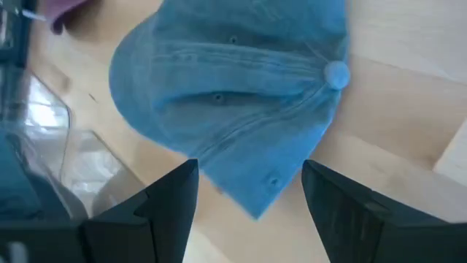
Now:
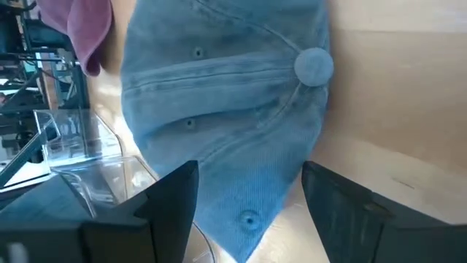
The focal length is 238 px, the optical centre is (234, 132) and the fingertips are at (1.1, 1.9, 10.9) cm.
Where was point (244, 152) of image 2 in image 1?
[271, 127]
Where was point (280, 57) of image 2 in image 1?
[314, 61]
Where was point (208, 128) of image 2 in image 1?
[237, 104]
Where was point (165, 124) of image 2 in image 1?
[198, 93]
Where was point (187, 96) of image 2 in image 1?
[227, 73]
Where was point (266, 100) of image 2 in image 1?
[294, 92]
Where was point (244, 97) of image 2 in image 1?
[278, 85]
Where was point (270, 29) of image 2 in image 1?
[303, 39]
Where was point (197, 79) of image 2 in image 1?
[240, 60]
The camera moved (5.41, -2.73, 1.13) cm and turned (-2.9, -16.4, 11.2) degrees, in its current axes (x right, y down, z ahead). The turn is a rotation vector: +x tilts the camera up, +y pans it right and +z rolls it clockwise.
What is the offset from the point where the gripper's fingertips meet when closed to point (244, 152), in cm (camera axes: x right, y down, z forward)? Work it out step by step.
In image 1: (271, 127)
Lens distortion: small
Without the rotation = (271, 127) rotated by (2.9, 16.4, -11.2) degrees = (343, 99)
Parallax in x = 343 - 244 = 99 px
Pixels from centre = 343 - 234 = 109 px
Depth = (focal length * move right - pixels from centre * move ahead) / parallax = (238 * 5.41 - 109 * 1.13) / 99 = (1287.58 - 123.17) / 99 = 1164.41 / 99 = 11.8 cm
Right of the camera = (x - centre x) * depth / focal length = (244 - 234) * 11.8 / 238 = 0.5 cm
Down from the camera = (y - centre y) * depth / focal length = (152 - 132) * 11.8 / 238 = 1.0 cm
Offset = (right, down, depth) - fingertips = (0.5, 1.0, 11.8) - (1.1, 1.9, 10.9) = (-0.6, -0.9, 0.9) cm
Between the fingers? maybe
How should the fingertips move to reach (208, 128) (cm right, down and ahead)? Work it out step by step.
In image 1: (237, 104)
Lens distortion: small
Without the rotation = (237, 104) rotated by (2.9, 16.4, -11.2) degrees = (300, 83)
Parallax in x = 300 - 208 = 92 px
Pixels from centre = 300 - 234 = 66 px
Depth = (focal length * move right - pixels from centre * move ahead) / parallax = (238 * 5.41 - 66 * 1.13) / 92 = (1287.58 - 74.58) / 92 = 1213 / 92 = 13.2 cm
Right of the camera = (x - centre x) * depth / focal length = (208 - 234) * 13.2 / 238 = -1.4 cm
Down from the camera = (y - centre y) * depth / focal length = (128 - 132) * 13.2 / 238 = -0.2 cm
Offset = (right, down, depth) - fingertips = (-1.4, -0.2, 13.2) - (1.1, 1.9, 10.9) = (-2.5, -2.1, 2.3) cm
Between the fingers? no
